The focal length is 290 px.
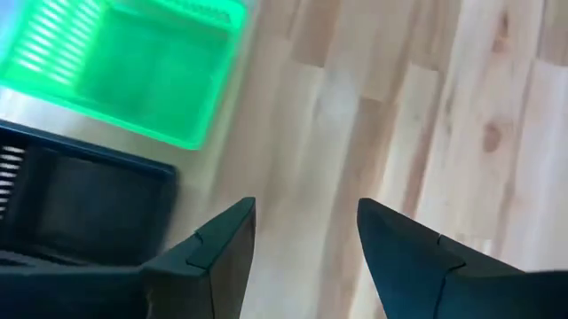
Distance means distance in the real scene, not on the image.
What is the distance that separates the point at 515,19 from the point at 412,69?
13.5cm

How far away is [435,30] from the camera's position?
0.317 meters

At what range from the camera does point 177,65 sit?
282 mm

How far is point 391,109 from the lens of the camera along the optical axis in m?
0.310

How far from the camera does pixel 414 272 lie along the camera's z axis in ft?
0.229

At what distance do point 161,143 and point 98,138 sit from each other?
0.217 feet

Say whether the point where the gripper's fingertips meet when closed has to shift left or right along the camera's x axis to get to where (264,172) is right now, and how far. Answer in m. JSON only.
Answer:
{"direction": "left", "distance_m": 0.033}

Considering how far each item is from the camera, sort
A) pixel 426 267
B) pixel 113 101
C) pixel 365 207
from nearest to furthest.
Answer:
pixel 426 267 → pixel 365 207 → pixel 113 101

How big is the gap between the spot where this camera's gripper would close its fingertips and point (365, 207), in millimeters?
21

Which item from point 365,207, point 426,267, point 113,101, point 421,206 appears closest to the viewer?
point 426,267

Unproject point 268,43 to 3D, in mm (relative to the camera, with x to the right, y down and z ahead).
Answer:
(-19, -128, 309)

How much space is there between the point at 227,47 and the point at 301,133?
0.378ft

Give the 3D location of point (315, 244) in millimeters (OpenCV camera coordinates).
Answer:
(30, 85, 298)

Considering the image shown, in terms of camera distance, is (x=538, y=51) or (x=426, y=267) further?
(x=538, y=51)

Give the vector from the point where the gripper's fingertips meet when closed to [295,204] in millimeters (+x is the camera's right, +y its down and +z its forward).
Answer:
(-1, 25, 191)

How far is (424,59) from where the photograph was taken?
31.5cm

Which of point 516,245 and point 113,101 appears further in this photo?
point 516,245

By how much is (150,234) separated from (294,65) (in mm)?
223

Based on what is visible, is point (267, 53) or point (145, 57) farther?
point (267, 53)

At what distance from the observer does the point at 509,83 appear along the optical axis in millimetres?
316

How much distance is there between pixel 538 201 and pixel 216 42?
1.255 feet

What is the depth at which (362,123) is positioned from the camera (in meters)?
0.308

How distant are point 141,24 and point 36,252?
0.766 feet

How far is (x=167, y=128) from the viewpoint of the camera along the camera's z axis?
0.915ft

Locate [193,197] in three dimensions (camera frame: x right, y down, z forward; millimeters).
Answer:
(-96, 36, 297)

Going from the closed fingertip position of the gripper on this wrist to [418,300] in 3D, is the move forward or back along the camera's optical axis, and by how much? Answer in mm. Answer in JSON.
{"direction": "back", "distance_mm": 41}

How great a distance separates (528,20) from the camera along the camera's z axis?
1.056ft
